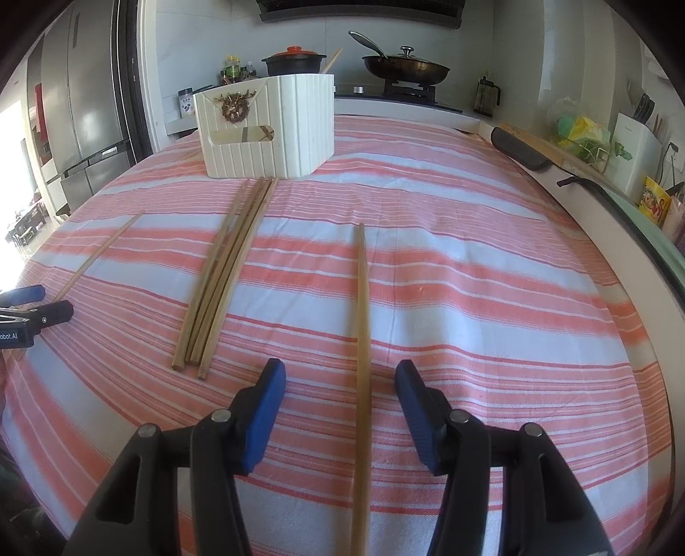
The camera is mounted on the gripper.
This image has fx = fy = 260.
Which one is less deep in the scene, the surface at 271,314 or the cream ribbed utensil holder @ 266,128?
surface at 271,314
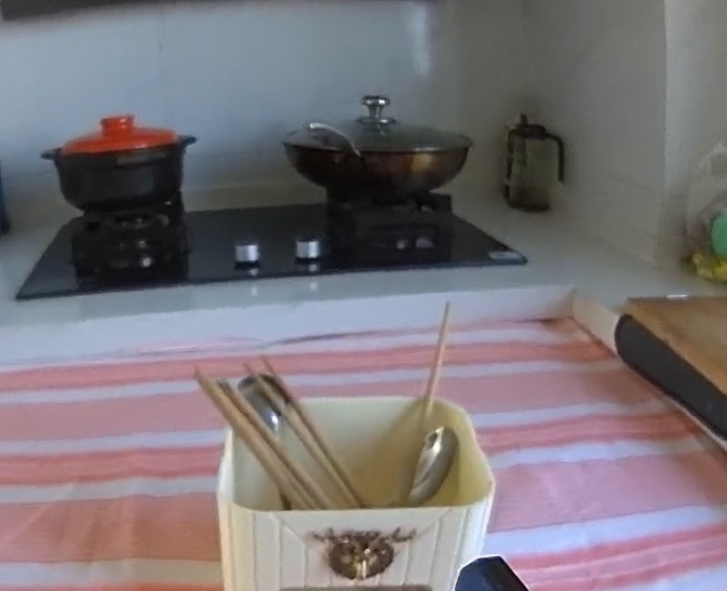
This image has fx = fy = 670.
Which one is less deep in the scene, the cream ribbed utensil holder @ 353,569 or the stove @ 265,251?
cream ribbed utensil holder
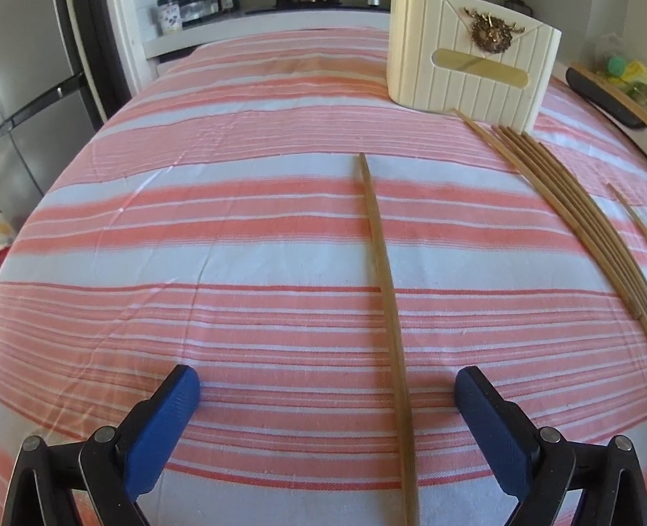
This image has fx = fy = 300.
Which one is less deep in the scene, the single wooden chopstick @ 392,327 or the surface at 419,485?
surface at 419,485
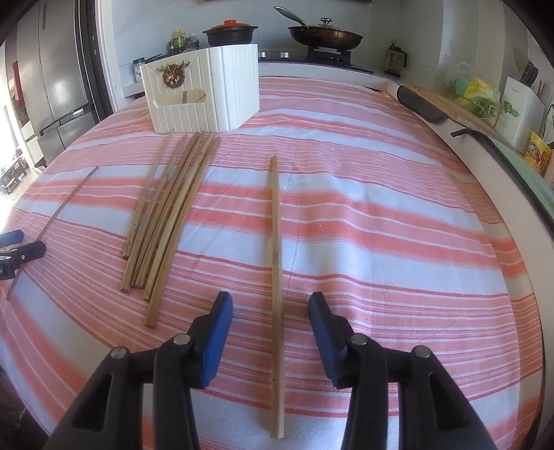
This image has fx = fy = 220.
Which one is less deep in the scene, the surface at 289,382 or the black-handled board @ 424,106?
surface at 289,382
